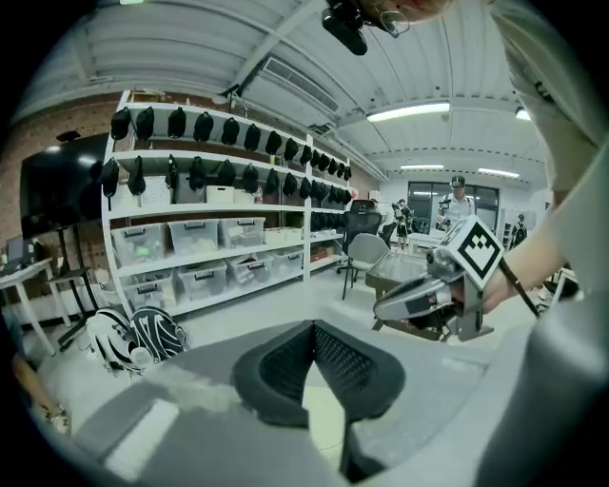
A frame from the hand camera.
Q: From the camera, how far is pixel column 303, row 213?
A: About 2.12 metres.
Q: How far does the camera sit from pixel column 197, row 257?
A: About 1.04 metres.
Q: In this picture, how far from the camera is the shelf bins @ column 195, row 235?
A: About 1.02 metres.
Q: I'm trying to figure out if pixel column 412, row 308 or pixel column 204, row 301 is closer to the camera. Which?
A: Pixel column 412, row 308.
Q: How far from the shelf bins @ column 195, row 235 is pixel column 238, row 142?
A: About 1.20 metres.
